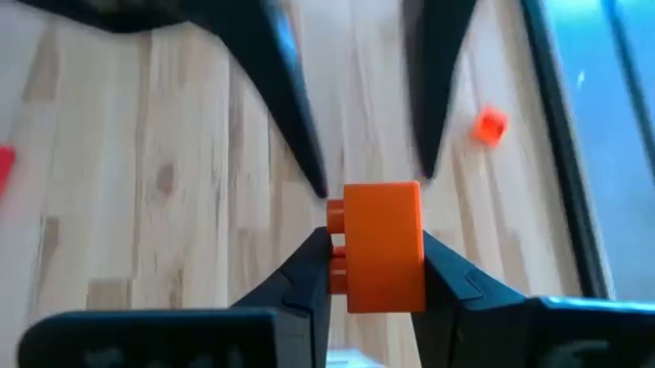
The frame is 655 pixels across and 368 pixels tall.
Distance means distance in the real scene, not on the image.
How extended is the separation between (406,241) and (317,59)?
0.378 meters

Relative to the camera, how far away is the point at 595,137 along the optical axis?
45.7 centimetres

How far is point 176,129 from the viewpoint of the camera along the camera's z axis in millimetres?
370

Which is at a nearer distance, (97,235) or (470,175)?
(97,235)

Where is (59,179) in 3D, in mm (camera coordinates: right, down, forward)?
(-284, -6, 340)

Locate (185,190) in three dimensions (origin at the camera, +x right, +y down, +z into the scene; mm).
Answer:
(-160, 6, 357)

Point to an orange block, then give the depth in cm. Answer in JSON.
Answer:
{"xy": [384, 245], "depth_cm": 8.2}

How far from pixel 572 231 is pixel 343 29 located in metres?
0.387

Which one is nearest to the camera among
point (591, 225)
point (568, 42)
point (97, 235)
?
point (97, 235)

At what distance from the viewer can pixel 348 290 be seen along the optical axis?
8.2 cm

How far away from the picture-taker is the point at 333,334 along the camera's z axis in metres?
0.345

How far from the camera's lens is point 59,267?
326mm

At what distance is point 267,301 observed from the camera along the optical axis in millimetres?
62

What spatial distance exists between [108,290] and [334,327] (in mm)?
230

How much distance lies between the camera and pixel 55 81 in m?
0.362

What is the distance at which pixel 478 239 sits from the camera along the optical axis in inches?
15.44

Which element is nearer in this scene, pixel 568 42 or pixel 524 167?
pixel 524 167

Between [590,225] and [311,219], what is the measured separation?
344 mm
